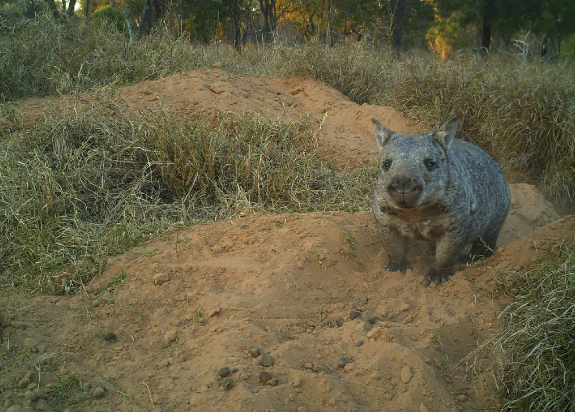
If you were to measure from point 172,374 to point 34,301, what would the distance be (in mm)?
1469

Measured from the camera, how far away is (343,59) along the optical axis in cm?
916

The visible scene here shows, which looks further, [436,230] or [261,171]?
[261,171]

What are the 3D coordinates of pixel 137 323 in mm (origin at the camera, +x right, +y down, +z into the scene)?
(-1021, 803, 3401)

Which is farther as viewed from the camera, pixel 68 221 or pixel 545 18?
pixel 545 18

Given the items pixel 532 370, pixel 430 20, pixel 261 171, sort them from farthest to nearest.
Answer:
pixel 430 20 > pixel 261 171 > pixel 532 370

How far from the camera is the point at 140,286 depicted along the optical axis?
3715 millimetres

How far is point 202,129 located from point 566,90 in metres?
5.09

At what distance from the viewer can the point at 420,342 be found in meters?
3.28

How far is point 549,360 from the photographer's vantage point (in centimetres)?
264

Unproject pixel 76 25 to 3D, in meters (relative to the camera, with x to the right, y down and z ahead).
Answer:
(-3.55, -3.03, 8.40)

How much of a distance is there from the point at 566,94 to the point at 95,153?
6.22 meters

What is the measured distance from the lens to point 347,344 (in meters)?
3.22

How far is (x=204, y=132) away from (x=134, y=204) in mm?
1136

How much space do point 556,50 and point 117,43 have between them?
1336 cm

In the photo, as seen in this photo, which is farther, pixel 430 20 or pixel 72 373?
pixel 430 20

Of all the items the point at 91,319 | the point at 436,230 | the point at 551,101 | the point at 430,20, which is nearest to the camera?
the point at 91,319

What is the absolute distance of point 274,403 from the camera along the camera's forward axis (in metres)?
2.66

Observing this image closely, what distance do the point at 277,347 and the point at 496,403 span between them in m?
1.28

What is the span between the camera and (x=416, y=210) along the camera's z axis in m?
3.96

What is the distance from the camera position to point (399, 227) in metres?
4.15

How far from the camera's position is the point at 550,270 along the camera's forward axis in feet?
10.4

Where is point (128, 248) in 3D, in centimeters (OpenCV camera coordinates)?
(-137, 37, 430)
